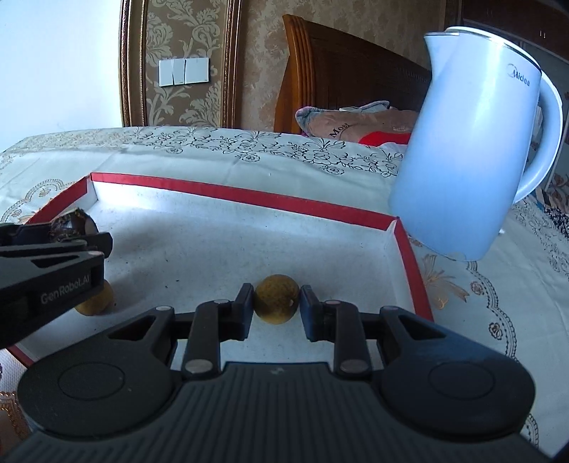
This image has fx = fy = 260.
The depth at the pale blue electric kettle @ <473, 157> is 19.4 cm.
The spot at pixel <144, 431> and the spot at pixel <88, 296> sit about 8.5 cm from each other.
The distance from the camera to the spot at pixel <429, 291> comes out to 19.4 cm.
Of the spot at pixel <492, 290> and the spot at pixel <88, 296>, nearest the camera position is the spot at pixel <88, 296>.
